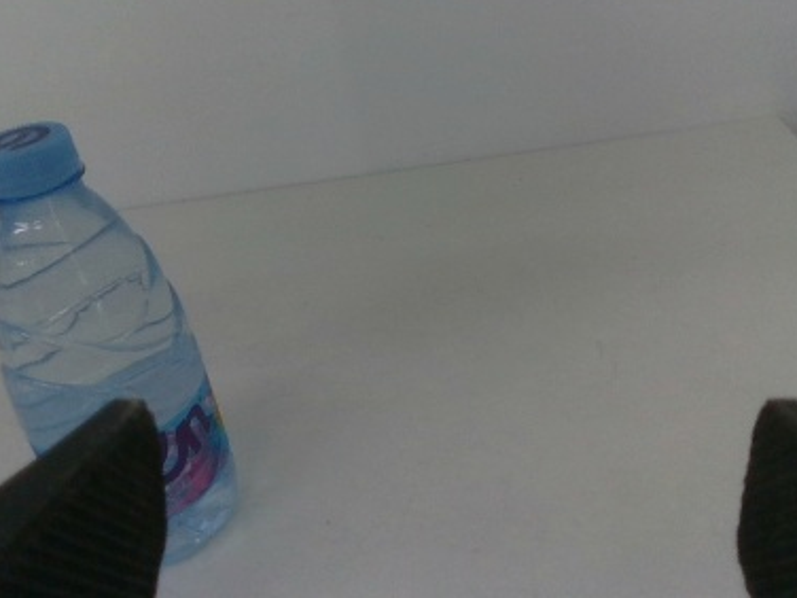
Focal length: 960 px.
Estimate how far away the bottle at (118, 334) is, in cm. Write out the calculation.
Real span ~ 6.2 cm
Opposite edges: (5, 379), (182, 310)
Span in the image = sqrt((182 - 5)**2 + (379 - 310)**2) = 190 px
Depth = focal length * real span / span in the image = 960 * 6.2 / 190 = 31.3 cm
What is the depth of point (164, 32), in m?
0.60
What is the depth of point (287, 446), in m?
0.40
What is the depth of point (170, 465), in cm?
33.6
